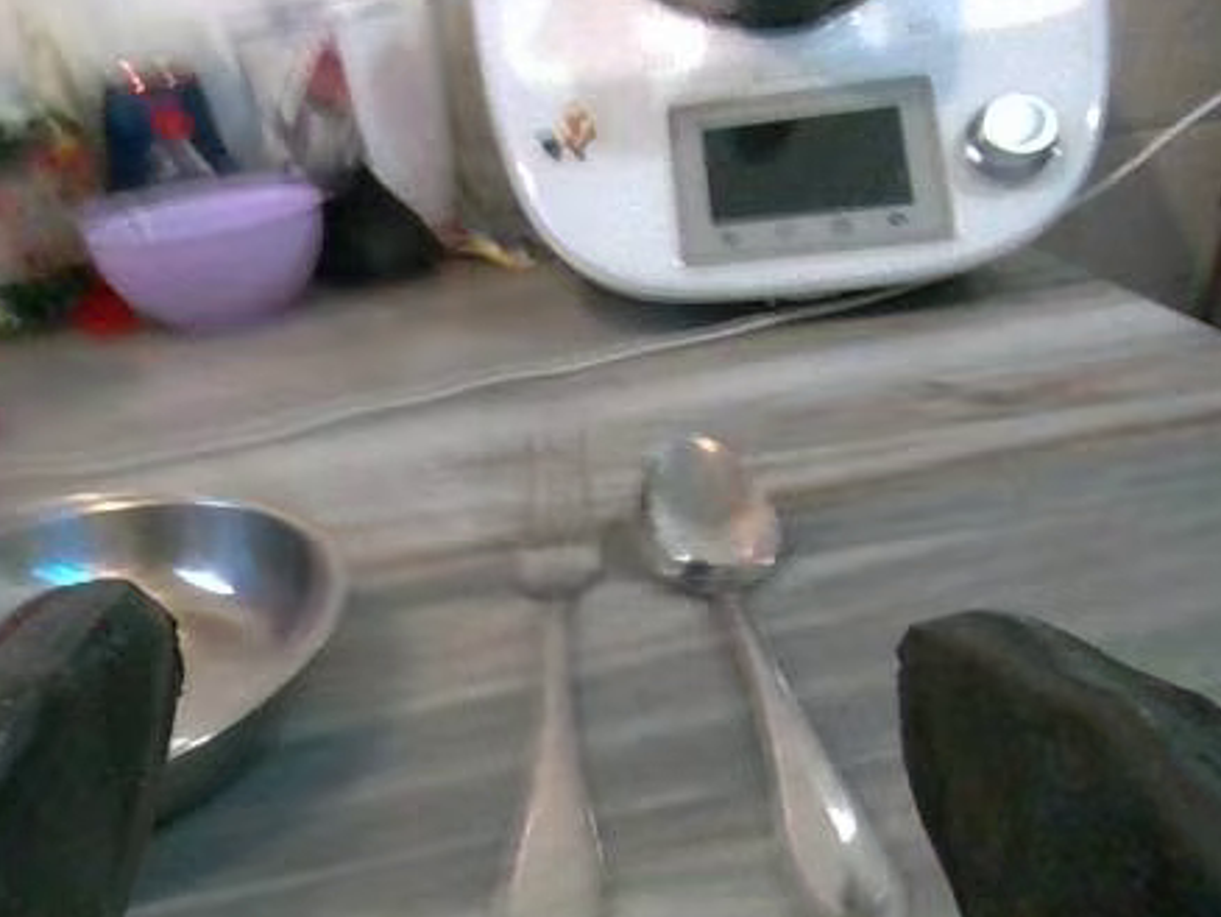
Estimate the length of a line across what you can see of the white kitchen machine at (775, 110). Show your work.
Physical size: about 28.3 cm
Edges: (489, 110), (1105, 110)
Size in pixels = 1105 - 489 = 616 px
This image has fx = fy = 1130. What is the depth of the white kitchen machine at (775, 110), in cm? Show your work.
Distance = focal length * physical size / size in pixels = 1130 * 28.3 / 616 = 51.9 cm
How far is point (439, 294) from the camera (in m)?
0.661
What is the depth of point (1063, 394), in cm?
41.6
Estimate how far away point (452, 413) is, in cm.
47.6
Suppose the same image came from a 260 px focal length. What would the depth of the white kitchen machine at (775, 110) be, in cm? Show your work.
Distance = focal length * physical size / size in pixels = 260 * 28.3 / 616 = 11.9 cm
